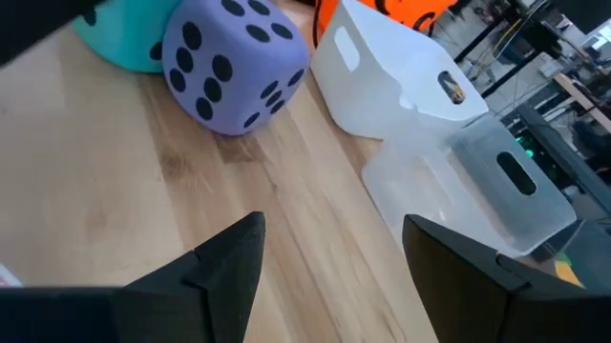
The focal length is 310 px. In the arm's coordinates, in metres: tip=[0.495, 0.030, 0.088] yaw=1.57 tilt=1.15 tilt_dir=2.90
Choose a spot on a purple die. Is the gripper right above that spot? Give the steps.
Purple die: at (234, 65)
Spot straight below the gripper: (239, 308)
Error right in the image ≈ -0.046 m
Error up in the image ≈ 0.117 m
Image right, in the arm's axes = (cos(yaw), sin(yaw)) = (cos(1.57), sin(1.57)) = (0.001, 1.000)
Image up, in the arm's axes = (-sin(yaw), cos(yaw)) = (-1.000, 0.001)
Move = error right × image right + error up × image up = -0.046 × (0.001, 1.000) + 0.117 × (-1.000, 0.001) = (-0.117, -0.046) m
Goal = tip + move = (0.495, 0.030) + (-0.117, -0.046) = (0.378, -0.016) m
Distance to move = √((-0.117)² + (-0.046)²) = 0.126 m
Lined up (within 0.02 m)? 0.126 ≥ 0.02, so no
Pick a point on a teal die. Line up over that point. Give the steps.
Teal die: at (125, 38)
Spot straight below the gripper: (239, 308)
Error right in the image ≈ -0.115 m
Error up in the image ≈ 0.145 m
Image right, in the arm's axes = (cos(yaw), sin(yaw)) = (cos(1.57), sin(1.57)) = (0.001, 1.000)
Image up, in the arm's axes = (-sin(yaw), cos(yaw)) = (-1.000, 0.001)
Move = error right × image right + error up × image up = -0.115 × (0.001, 1.000) + 0.145 × (-1.000, 0.001) = (-0.145, -0.115) m
Goal = tip + move = (0.495, 0.030) + (-0.145, -0.115) = (0.350, -0.085) m
Distance to move = √((-0.145)² + (-0.115)²) = 0.185 m
Already lined up (within 0.02 m)? 0.185 ≥ 0.02, so no
